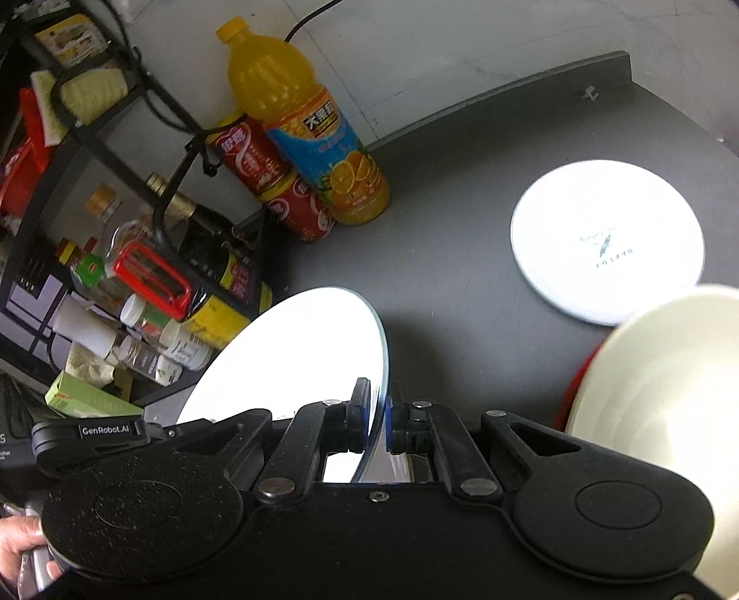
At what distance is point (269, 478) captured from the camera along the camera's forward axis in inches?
2.24

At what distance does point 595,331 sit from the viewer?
22.1 centimetres

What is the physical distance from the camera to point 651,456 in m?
0.142

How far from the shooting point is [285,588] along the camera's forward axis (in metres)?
0.033

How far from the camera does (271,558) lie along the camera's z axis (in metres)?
0.038

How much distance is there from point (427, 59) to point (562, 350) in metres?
0.349

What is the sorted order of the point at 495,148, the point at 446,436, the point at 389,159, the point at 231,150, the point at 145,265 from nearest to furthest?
the point at 446,436 → the point at 145,265 → the point at 231,150 → the point at 495,148 → the point at 389,159

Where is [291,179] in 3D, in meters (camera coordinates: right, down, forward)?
(-0.105, -0.145, 0.364)

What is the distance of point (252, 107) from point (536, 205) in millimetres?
281

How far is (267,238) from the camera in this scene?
0.397 m

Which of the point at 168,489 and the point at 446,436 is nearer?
the point at 168,489

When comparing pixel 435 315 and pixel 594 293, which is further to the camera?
pixel 435 315

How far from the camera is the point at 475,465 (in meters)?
0.063

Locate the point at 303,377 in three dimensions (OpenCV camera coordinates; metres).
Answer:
(-0.048, 0.044, 0.200)

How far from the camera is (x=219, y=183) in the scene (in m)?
0.384

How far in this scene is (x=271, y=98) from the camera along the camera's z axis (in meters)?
0.265

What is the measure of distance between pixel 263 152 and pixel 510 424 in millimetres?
367

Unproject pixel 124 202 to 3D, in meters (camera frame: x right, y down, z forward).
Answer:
(-0.243, -0.097, 0.244)

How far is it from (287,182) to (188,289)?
16.3 centimetres

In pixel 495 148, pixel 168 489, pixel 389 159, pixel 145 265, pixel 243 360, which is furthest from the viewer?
pixel 389 159

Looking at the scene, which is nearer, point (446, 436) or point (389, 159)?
point (446, 436)

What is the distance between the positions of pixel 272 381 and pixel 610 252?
0.280 m

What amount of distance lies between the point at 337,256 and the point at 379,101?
202 mm
